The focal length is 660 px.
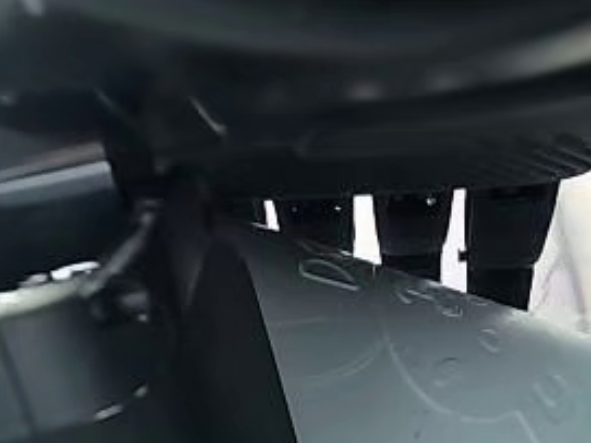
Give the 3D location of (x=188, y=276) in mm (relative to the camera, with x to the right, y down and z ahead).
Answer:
(-10, 5, 61)

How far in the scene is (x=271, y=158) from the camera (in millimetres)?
63

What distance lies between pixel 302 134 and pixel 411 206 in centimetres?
8.7

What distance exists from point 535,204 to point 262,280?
7.1 centimetres

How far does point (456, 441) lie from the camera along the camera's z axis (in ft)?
0.309

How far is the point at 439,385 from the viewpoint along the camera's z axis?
0.317 ft

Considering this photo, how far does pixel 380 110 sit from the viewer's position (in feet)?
0.184

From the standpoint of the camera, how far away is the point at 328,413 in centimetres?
9.0

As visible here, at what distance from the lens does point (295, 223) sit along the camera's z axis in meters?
0.138

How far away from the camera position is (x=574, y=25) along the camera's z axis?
0.052 metres

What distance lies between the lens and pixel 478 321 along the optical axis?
0.106m

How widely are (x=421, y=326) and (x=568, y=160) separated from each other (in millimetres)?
38

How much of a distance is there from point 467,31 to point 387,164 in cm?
2.2

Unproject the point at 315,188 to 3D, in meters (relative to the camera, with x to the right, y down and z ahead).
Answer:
(0.002, -0.004, 0.079)

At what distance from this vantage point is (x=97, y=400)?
0.055m

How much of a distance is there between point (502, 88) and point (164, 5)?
0.026 metres

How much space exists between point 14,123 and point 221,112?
1.7 cm

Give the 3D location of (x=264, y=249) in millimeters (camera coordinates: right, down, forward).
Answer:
(-5, 5, 103)
